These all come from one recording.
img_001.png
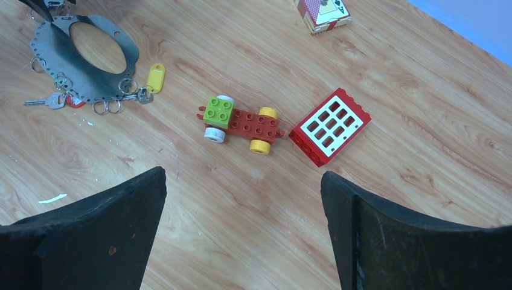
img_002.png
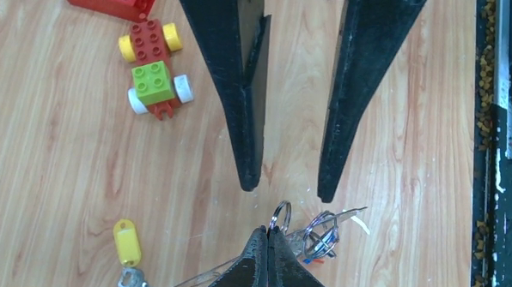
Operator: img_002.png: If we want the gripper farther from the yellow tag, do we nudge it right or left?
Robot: Right.
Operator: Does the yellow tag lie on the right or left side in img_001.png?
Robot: Left.
